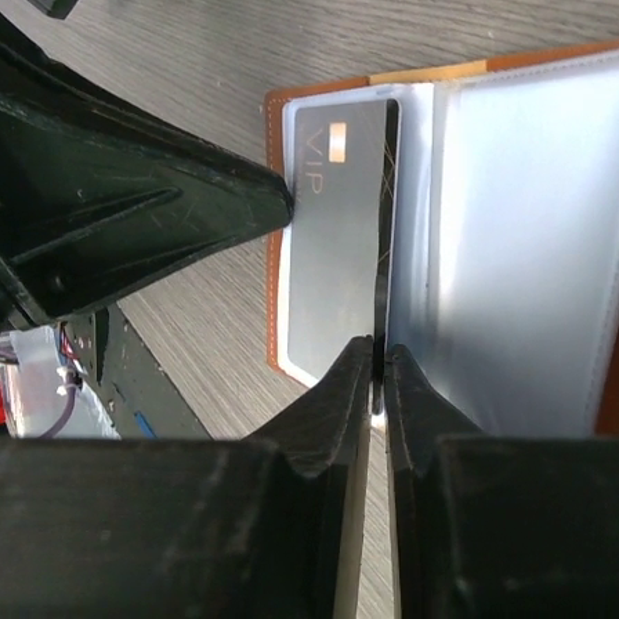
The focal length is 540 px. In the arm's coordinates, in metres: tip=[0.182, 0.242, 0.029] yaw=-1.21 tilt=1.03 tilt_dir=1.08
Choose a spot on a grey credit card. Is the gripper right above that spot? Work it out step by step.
Grey credit card: at (343, 148)
Spot straight below the gripper: (376, 352)
Gap right in the image: about -0.015 m
Gap up in the image: about 0.056 m
Image right, in the arm's axes = (cos(yaw), sin(yaw)) = (cos(-1.21), sin(-1.21)) = (0.353, -0.936)
Image up, in the arm's axes = (-sin(yaw), cos(yaw)) = (0.936, 0.353)
Move = gap right * image right + gap up * image up = -0.015 * (0.353, -0.936) + 0.056 * (0.936, 0.353) = (0.047, 0.034) m
Goal = tip + move = (0.182, 0.242) + (0.047, 0.034) = (0.229, 0.276) m
Distance to move = sqrt(0.047^2 + 0.034^2) = 0.058 m
Lined up (within 0.02 m)? 0.058 >= 0.02, so no
